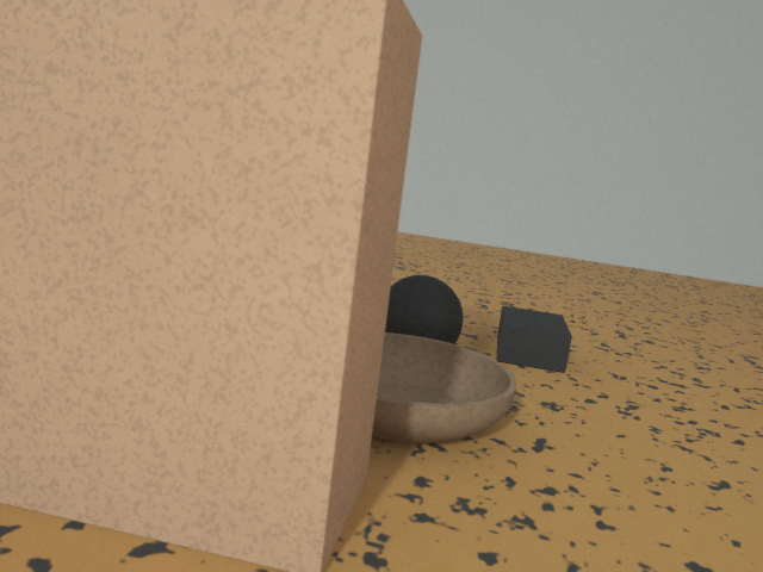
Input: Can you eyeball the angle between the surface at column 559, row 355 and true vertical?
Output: 0°.
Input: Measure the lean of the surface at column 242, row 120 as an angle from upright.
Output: 0°.
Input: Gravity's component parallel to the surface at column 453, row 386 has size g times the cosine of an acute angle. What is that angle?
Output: 52°.
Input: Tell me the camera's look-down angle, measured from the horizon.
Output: 11°.
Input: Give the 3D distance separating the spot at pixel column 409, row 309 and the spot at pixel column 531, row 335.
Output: 9.6 cm.
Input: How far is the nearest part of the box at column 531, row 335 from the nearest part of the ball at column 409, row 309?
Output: 3.3 cm.
